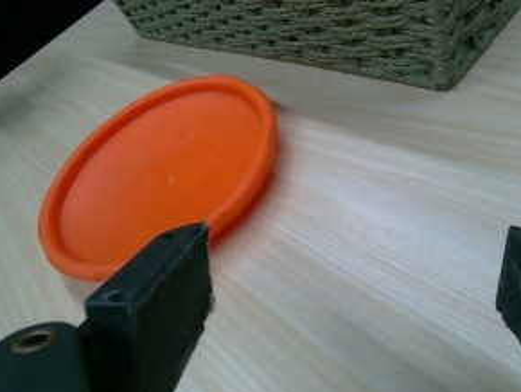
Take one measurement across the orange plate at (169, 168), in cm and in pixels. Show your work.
Real size ≈ 15.2 cm
Edge pixels: (40, 222), (275, 125)
Size in the image = √((275 − 40)² + (222 − 125)²) = 254 px
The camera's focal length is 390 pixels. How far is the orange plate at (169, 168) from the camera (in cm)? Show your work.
Distance = focal length × real size / size in the image = 390 × 15.2 / 254 = 23.3 cm
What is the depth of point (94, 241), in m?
0.220
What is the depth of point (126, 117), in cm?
27.0
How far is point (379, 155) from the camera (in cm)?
19.2
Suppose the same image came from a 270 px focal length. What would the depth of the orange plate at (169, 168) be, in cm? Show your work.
Distance = focal length × real size / size in the image = 270 × 15.2 / 254 = 16.2 cm
